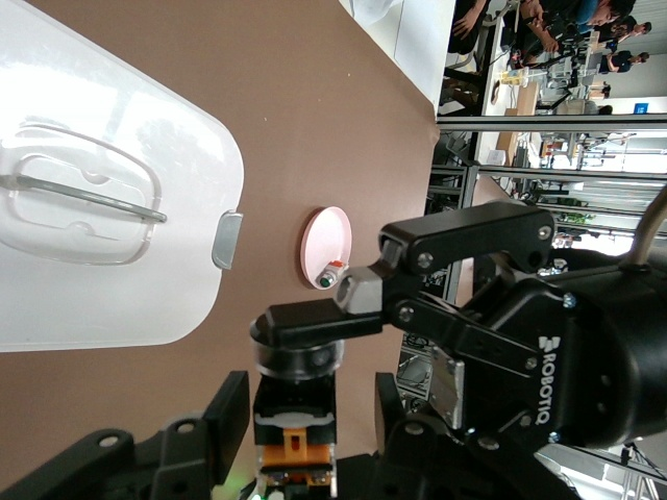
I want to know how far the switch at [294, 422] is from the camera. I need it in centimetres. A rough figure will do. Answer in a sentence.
Measured from the camera, the switch at [294, 422] is 13 cm away.
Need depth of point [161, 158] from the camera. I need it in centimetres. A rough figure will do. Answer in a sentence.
In camera coordinates, point [161, 158] has a depth of 36 cm.
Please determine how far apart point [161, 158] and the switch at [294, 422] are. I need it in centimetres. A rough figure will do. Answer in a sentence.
The direct distance between point [161, 158] and the switch at [294, 422] works out to 31 cm.
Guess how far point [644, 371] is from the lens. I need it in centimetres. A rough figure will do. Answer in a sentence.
The distance from the camera to point [644, 371] is 14 cm.
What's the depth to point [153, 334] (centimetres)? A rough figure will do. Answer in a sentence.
The depth at point [153, 334] is 39 cm.
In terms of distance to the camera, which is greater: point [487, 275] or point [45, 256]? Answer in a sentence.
Of point [487, 275] and point [45, 256], the one with the larger depth is point [45, 256].
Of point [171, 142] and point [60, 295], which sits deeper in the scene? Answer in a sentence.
Between point [171, 142] and point [60, 295], the greater distance from the camera belongs to point [171, 142].
